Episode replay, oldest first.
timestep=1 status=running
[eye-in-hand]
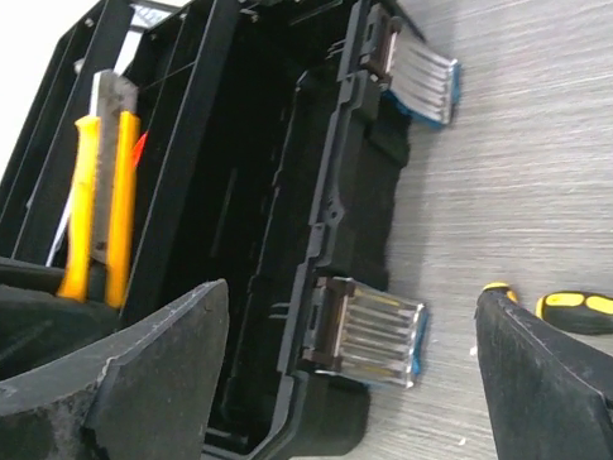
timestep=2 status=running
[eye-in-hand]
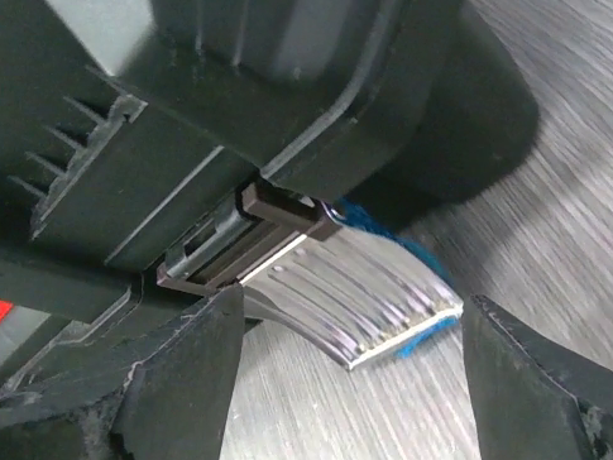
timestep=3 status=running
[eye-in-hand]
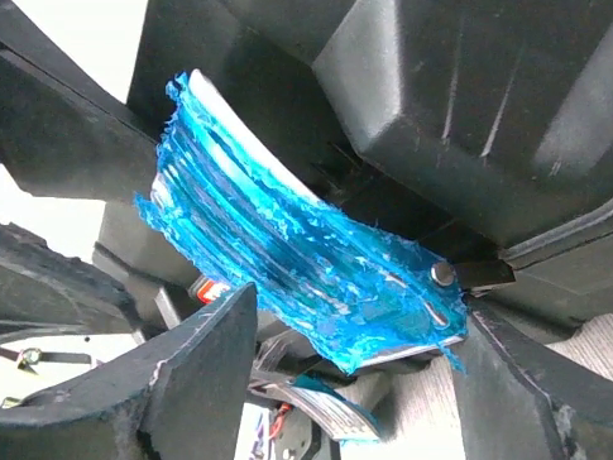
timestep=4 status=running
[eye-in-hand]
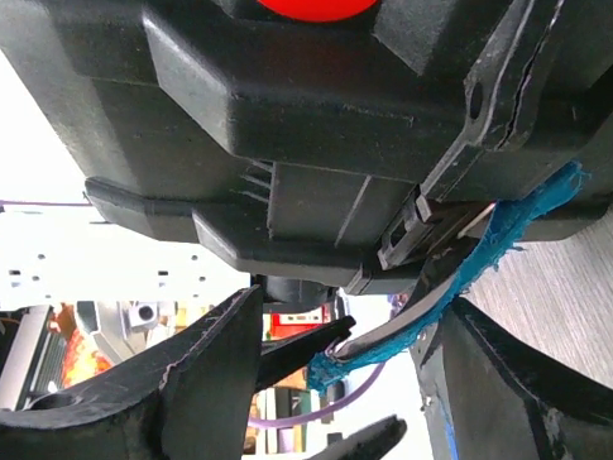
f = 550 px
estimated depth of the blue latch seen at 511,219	133 millimetres
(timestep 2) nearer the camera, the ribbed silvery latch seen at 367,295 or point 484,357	point 484,357
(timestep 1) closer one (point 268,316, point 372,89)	point 372,89
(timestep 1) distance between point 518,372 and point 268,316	434 millimetres
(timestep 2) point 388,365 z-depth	234 millimetres
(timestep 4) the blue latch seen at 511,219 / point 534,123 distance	50 millimetres
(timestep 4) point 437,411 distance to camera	409 millimetres
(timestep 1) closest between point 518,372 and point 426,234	point 518,372
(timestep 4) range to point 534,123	87 millimetres
